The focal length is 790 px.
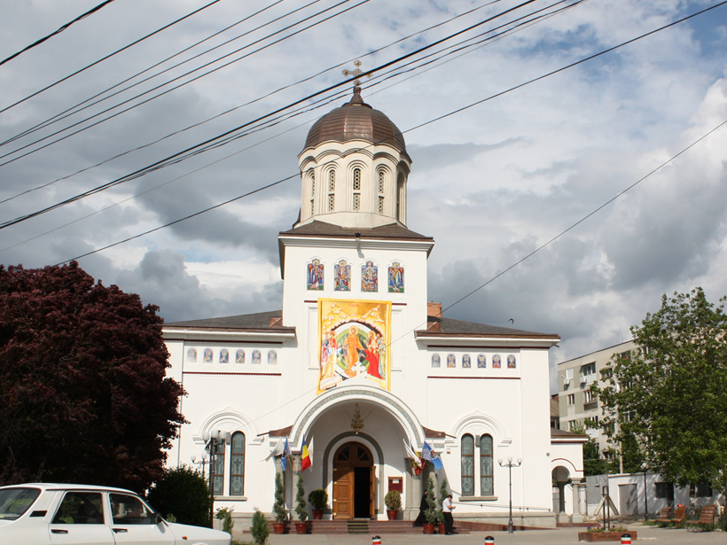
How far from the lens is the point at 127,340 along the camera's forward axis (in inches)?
760

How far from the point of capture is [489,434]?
30.1m

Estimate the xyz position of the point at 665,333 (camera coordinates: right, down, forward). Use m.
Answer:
(11.89, 2.41, 31.45)

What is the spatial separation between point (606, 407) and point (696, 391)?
429 centimetres

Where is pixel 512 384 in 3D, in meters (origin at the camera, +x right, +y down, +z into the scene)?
(5.76, 4.31, 30.67)

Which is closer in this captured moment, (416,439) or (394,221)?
(416,439)

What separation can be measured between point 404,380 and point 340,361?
2.58 metres

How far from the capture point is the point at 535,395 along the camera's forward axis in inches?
1203

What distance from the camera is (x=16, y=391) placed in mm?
16831

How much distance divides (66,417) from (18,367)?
1621mm

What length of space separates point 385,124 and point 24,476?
22.6m

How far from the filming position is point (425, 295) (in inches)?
1219

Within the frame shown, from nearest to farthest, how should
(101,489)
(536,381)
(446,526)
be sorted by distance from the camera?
1. (101,489)
2. (446,526)
3. (536,381)

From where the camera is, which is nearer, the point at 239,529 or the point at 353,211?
the point at 239,529

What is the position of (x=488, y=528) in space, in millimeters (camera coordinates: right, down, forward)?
(4443, 9139, 28256)

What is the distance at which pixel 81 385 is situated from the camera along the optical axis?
57.6ft

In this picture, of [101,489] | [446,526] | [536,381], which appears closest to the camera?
[101,489]

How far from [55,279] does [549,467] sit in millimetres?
19588

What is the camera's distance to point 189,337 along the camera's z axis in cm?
2943

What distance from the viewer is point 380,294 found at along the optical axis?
30645 mm

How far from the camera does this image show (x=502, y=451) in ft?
98.4

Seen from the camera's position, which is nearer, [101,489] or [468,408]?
[101,489]

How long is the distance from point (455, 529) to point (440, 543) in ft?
20.2
